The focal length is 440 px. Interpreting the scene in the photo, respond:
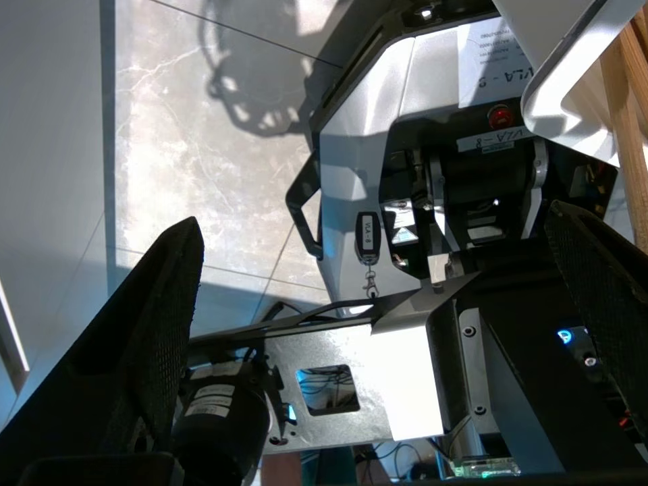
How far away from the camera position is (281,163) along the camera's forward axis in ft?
2.896

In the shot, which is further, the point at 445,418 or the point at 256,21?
the point at 256,21

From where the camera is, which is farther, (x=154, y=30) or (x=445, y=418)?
(x=154, y=30)

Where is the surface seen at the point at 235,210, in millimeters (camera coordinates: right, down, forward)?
(-198, -73, 978)

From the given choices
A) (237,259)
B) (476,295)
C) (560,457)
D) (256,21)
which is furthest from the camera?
(237,259)

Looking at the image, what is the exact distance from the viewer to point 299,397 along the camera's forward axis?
1.441 ft

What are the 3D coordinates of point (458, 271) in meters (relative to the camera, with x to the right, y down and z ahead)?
(0.152, 0.032, 0.493)

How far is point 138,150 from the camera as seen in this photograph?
861 millimetres

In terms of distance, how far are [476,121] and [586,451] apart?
375mm

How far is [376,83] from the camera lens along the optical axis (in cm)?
48.6

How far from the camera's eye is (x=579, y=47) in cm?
11.5

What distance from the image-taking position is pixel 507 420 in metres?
0.366

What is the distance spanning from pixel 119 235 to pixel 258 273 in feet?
1.106

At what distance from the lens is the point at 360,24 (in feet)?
2.195

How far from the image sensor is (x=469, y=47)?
450 millimetres

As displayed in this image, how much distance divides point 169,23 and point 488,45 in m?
0.488

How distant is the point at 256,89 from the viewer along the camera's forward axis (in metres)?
0.762

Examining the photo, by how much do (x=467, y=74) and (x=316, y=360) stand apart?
13.48 inches

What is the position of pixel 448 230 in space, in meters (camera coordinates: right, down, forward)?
(0.209, -0.021, 0.735)

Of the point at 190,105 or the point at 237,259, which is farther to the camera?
the point at 237,259

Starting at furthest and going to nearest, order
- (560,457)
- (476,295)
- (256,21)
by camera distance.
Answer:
(256,21), (476,295), (560,457)

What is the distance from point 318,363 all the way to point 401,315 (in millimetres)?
93

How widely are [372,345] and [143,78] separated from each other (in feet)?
2.017
